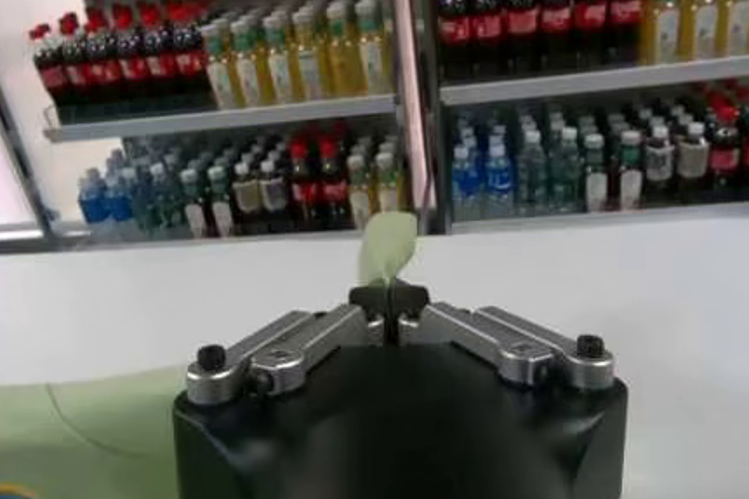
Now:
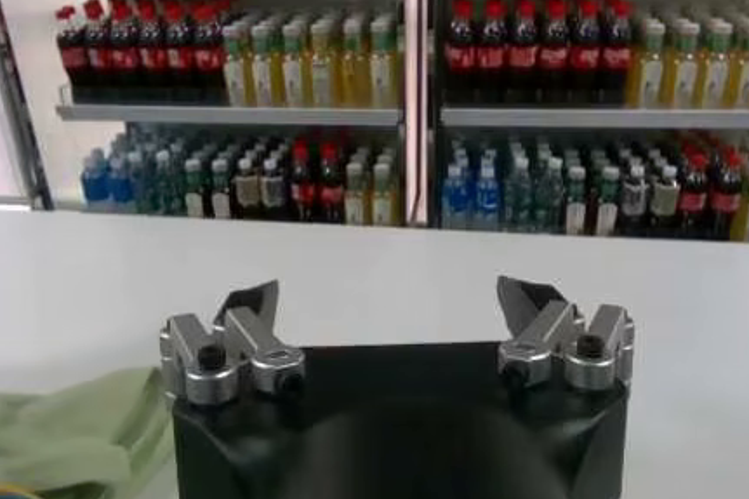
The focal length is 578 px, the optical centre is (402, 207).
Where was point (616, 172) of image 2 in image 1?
[636, 136]
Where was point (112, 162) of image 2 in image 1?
[107, 181]
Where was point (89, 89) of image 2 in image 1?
[74, 108]
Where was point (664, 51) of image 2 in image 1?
out of view
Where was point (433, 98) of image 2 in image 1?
[430, 77]
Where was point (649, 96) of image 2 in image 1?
[666, 49]
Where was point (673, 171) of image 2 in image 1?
[700, 128]
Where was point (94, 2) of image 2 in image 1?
[70, 17]
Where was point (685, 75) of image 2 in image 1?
[705, 21]
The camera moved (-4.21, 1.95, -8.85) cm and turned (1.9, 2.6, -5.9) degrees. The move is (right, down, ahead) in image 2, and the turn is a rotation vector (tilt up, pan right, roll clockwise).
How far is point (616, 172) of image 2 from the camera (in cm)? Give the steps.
Match in image 1: (636, 136)
Lens distortion: small
With the camera's turn undone = (636, 136) rotated by (-1.9, -2.6, 5.9) degrees = (610, 179)
Disparity in y = 179 − 172 = 7 px, too small to triangulate
Estimated depth ≈ 138.8 cm
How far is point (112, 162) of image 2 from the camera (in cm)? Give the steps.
Match in image 1: (107, 181)
Lens distortion: small
With the camera's turn undone = (107, 181) rotated by (-1.9, -2.6, 5.9) degrees = (77, 168)
Disparity in x = 77 − 112 = -35 px
Pixels from centre = 77 − 402 = -325 px
Depth = (focal length × move right − pixels from centre × move ahead) / disparity = (578 × (-4.21) − (-325) × (-8.85)) / (-35) = (-2433.38 − 2876.25) / (-35) = -5309.63 / (-35) = 151.7 cm
